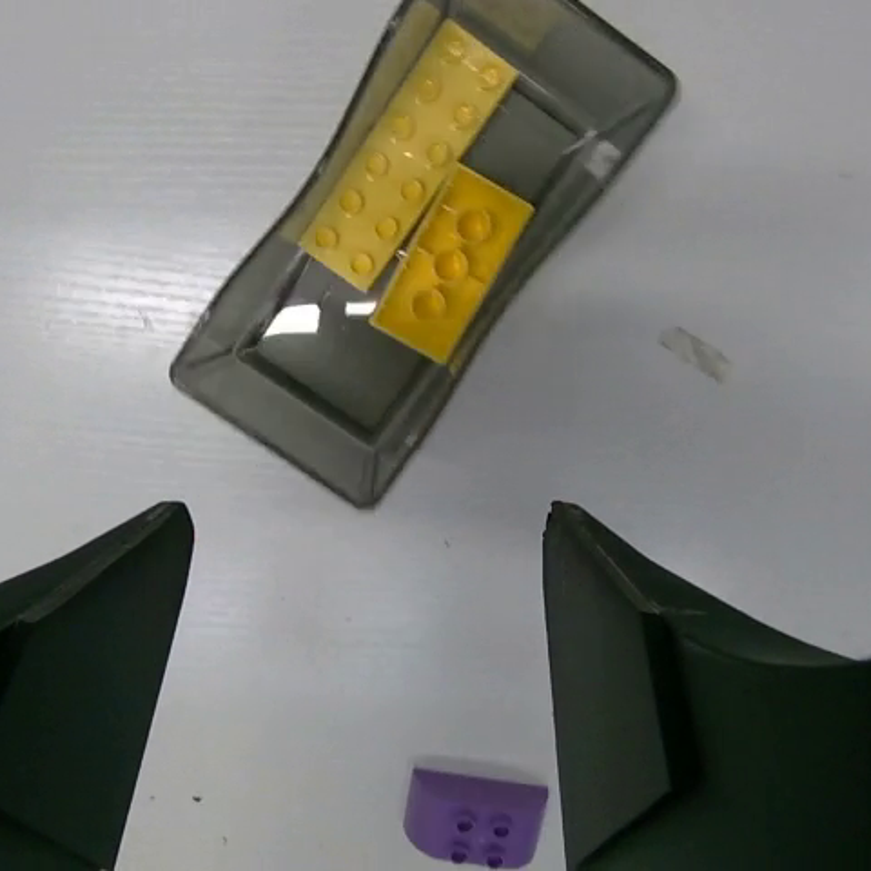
In OpenGL-style texture coordinates with v = 0 at the bottom of the image, which has the smaller v, the purple brick near (465, 821) or the yellow lego near (459, 80)?
(A) the yellow lego (B) the purple brick

B

If a banner gradually covered the image from the bottom up, which of the yellow lego near (459, 80) or the purple brick near (465, 821) would be hidden first?
(A) the purple brick (B) the yellow lego

A

